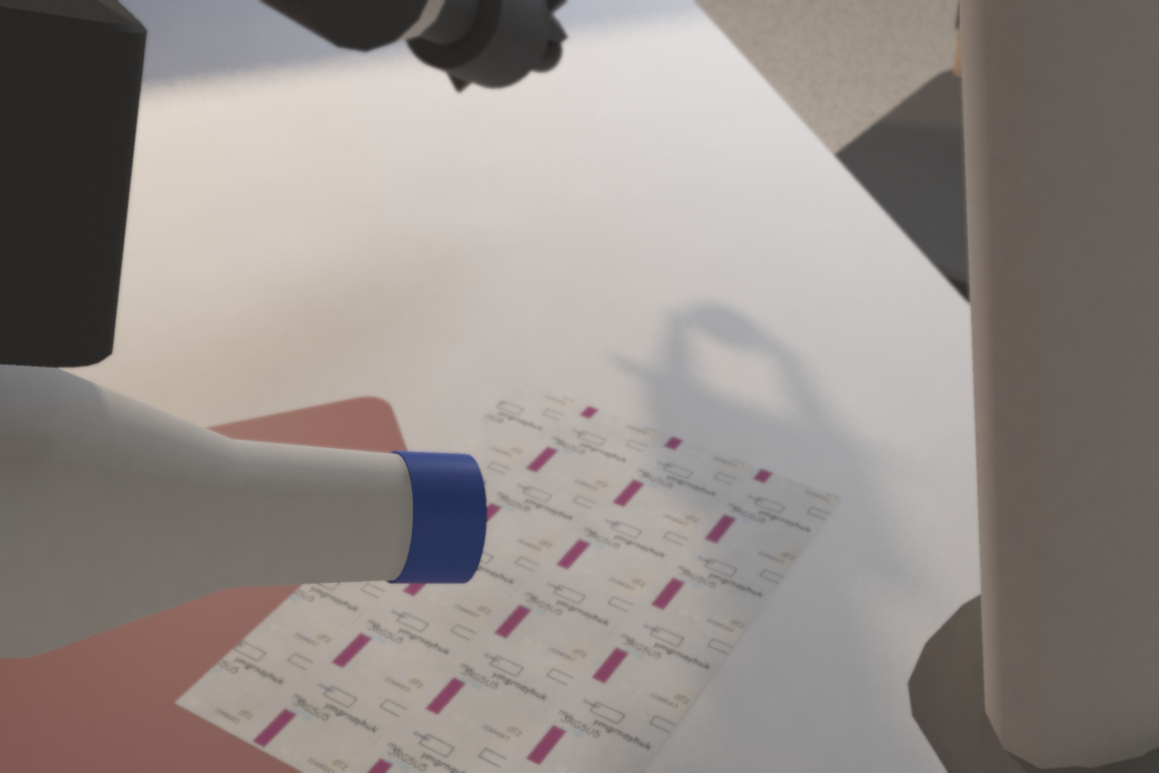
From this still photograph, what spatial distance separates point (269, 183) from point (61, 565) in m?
0.87

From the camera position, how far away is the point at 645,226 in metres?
1.06

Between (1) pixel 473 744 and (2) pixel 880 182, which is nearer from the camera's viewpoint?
(1) pixel 473 744

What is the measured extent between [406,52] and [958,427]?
2.123 ft

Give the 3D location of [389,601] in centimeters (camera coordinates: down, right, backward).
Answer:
(10.9, -9.7, -76.4)

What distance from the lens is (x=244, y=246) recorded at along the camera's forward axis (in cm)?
104.6

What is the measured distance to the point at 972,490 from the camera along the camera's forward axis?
82.6 centimetres

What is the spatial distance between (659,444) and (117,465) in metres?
0.59

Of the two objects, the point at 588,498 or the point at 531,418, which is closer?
the point at 588,498

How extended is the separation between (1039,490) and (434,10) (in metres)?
0.57

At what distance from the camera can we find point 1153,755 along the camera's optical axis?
1.402 feet

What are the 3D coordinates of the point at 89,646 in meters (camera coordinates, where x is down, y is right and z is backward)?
(0.129, -0.243, -0.744)

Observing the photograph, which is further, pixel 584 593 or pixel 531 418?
pixel 531 418

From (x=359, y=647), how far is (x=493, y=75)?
382 mm

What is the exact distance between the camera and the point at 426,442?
0.87 m

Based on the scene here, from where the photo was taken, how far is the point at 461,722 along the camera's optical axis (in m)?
0.70

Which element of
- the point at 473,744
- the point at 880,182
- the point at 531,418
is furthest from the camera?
the point at 880,182

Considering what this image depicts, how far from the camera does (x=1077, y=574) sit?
0.38 metres

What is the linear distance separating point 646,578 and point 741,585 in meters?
0.05

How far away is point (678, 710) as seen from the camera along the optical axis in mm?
703

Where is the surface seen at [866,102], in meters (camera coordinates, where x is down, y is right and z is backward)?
(-0.510, 0.516, -2.699)

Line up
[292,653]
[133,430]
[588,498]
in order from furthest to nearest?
[588,498]
[292,653]
[133,430]

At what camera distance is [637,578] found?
2.540 ft
